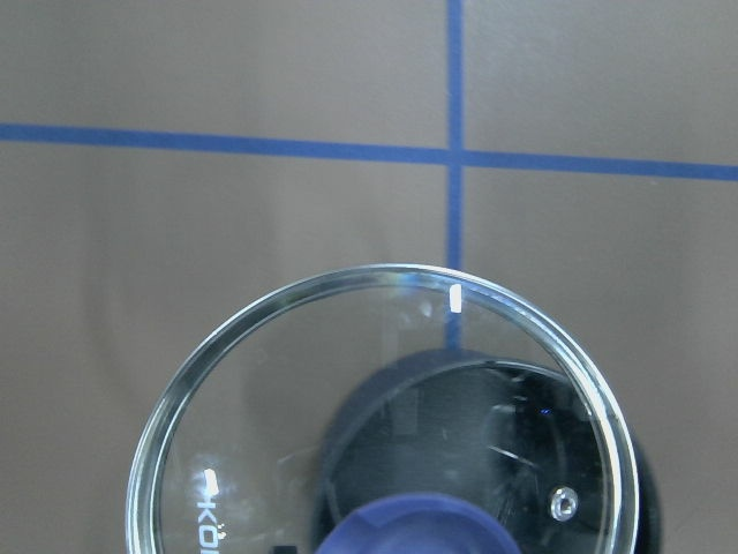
is point (525, 349) nearer to camera compared to point (93, 324)
Options: No | Yes
Yes
Depth of point (691, 219) from the viewer?
Options: 35 cm | 21 cm
35 cm
Where along the depth axis is point (411, 150), counting from the camera?
Options: 19 cm | 60 cm | 33 cm
33 cm
Let me know the depth of point (150, 76).
Options: 10 cm | 57 cm | 18 cm | 32 cm
32 cm
Distance from point (150, 76) to point (411, 150)?
Options: 16 cm | 11 cm
16 cm
What's the camera's distance to point (246, 144)?
Options: 10 cm | 22 cm | 32 cm | 14 cm
32 cm
